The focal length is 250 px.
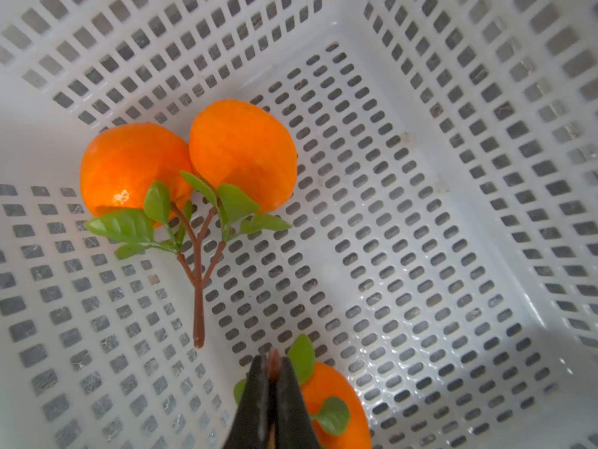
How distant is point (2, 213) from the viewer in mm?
94

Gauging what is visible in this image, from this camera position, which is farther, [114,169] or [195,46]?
[195,46]

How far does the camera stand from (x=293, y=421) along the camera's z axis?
0.209 ft

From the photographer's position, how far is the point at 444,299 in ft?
0.569

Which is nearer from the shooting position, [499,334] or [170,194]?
[170,194]

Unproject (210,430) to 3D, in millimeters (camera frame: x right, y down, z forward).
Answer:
(-51, 109, 137)

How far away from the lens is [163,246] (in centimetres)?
13.1

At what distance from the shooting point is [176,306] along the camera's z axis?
15.8cm

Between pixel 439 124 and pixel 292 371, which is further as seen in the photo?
pixel 439 124

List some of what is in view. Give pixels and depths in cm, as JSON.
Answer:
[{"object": "forked stem", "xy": [199, 303], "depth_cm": 13.1}, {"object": "white basket", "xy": [471, 117], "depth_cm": 15.0}]

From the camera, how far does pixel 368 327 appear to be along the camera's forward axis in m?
0.174

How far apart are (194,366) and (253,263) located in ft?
0.227

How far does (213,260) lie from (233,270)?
2.7 centimetres

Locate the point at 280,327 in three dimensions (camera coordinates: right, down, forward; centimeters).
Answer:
(-1.4, 6.7, 17.3)

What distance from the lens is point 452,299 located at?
6.82 inches

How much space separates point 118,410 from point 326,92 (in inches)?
8.08

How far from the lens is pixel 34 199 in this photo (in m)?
0.108

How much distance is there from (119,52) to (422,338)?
0.781ft
